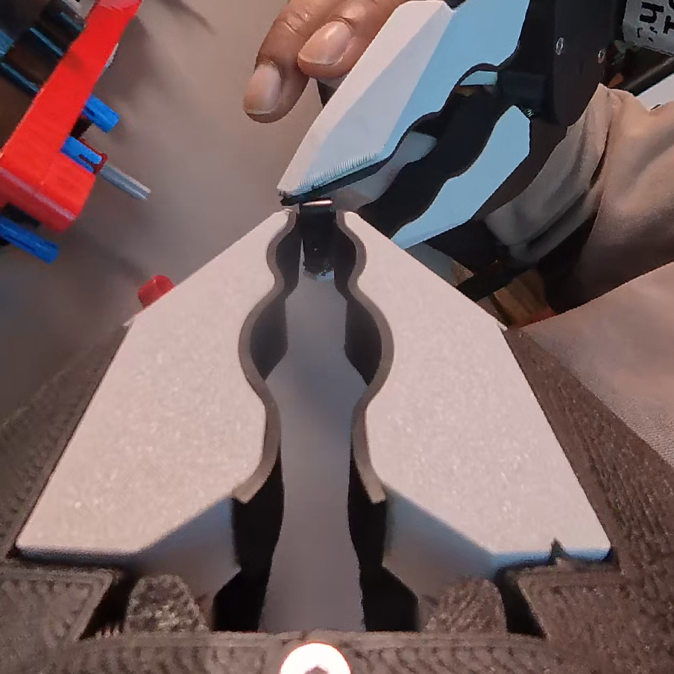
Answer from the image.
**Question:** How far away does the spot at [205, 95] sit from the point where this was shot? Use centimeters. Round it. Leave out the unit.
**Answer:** 25

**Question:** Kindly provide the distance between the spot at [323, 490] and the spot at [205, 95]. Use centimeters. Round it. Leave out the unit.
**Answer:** 17

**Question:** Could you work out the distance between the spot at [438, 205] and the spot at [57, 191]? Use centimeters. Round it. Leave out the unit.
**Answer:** 11

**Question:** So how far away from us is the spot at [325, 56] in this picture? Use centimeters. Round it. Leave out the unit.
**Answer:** 16

